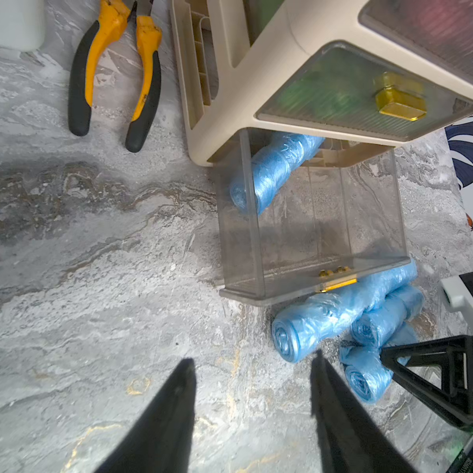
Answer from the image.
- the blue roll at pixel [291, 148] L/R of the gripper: right
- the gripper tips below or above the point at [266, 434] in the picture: above
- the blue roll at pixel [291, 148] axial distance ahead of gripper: 165 mm
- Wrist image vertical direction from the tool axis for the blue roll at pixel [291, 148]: up
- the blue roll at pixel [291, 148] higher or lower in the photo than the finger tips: higher
